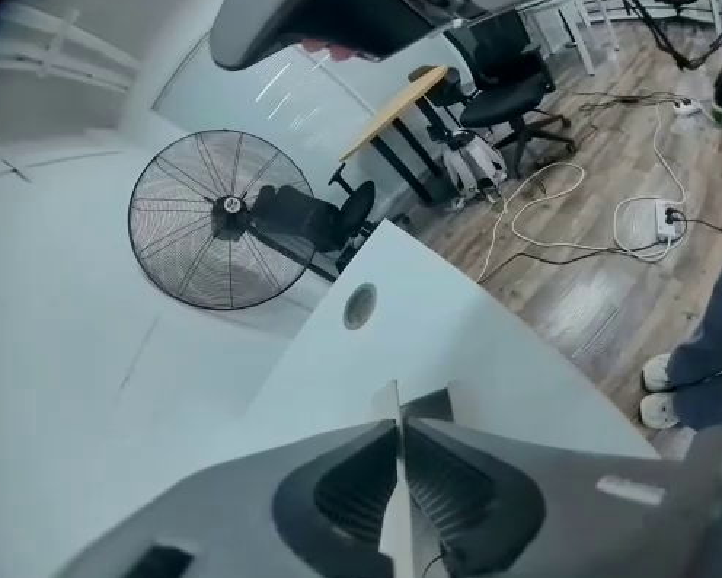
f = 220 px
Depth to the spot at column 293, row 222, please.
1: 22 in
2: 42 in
2
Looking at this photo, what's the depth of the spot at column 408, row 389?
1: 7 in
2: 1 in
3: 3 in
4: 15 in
1
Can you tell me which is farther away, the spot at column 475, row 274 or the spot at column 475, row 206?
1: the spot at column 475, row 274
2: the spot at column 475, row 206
2
